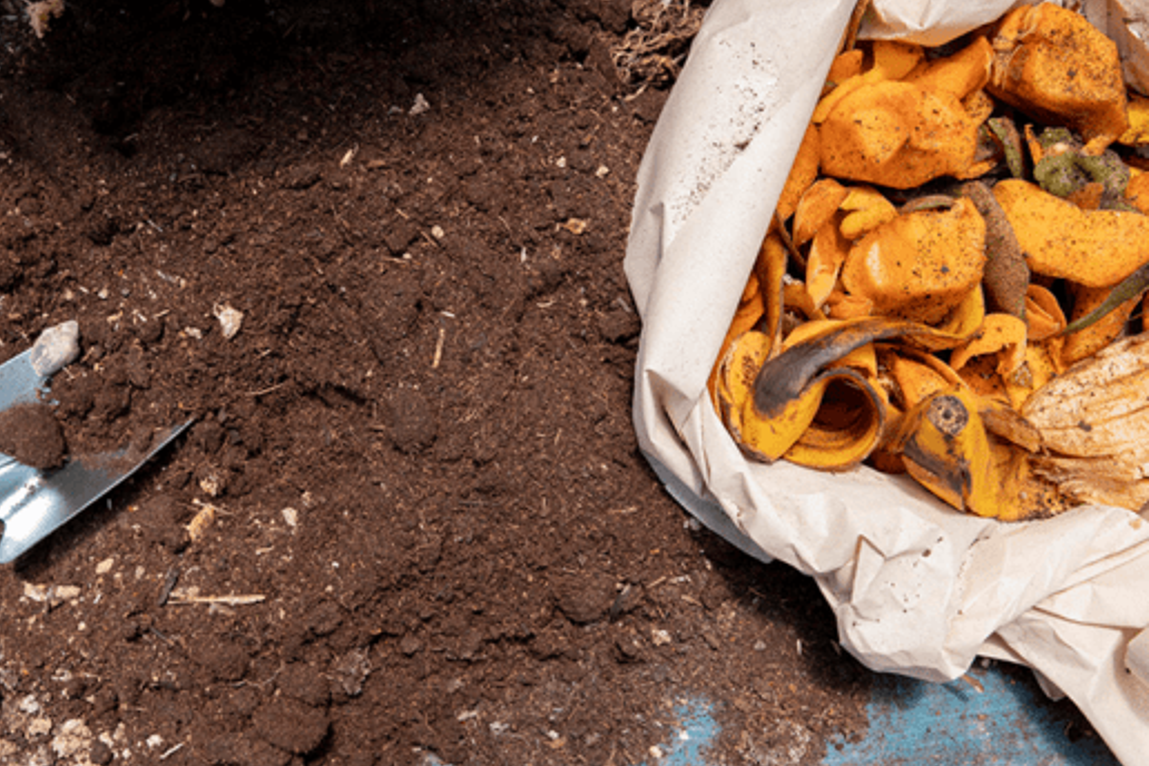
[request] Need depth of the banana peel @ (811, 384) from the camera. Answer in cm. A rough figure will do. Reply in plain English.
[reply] Roughly 53cm.
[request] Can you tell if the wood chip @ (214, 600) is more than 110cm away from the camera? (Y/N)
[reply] N
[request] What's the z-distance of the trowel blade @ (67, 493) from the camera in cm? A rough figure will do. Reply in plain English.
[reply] 55cm from the camera.
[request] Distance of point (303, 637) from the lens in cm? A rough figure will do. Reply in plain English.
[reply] Maybe 55cm.
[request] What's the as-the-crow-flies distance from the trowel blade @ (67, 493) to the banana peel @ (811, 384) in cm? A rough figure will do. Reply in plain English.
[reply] Around 38cm.
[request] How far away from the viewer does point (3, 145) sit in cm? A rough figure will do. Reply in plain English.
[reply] 58cm or so.
